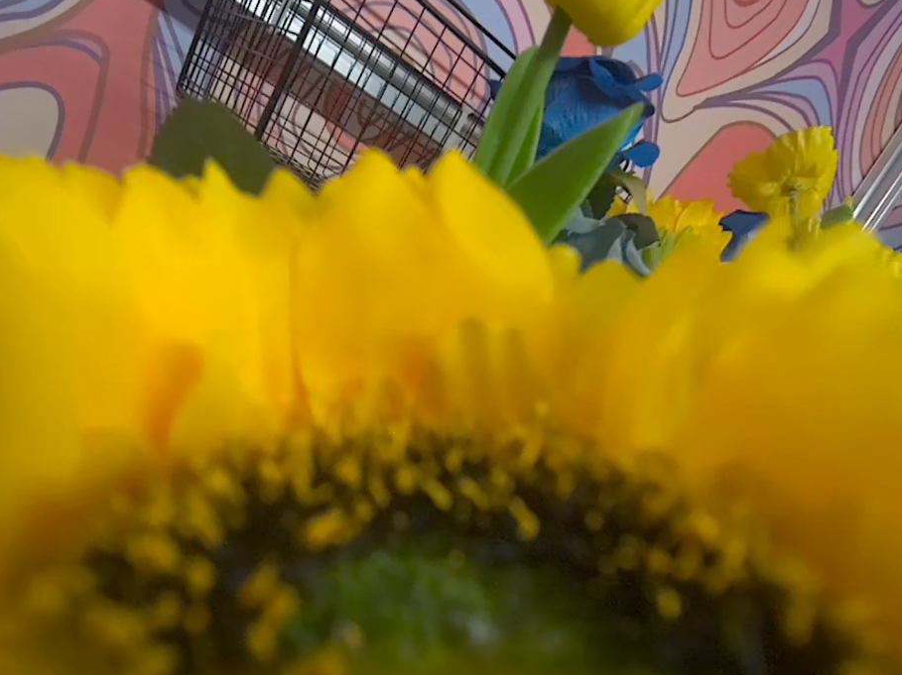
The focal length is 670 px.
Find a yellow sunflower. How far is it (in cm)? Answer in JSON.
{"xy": [784, 178], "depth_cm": 42.1}
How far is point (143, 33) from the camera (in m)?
0.413
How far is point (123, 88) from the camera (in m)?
0.422
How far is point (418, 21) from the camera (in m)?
0.469
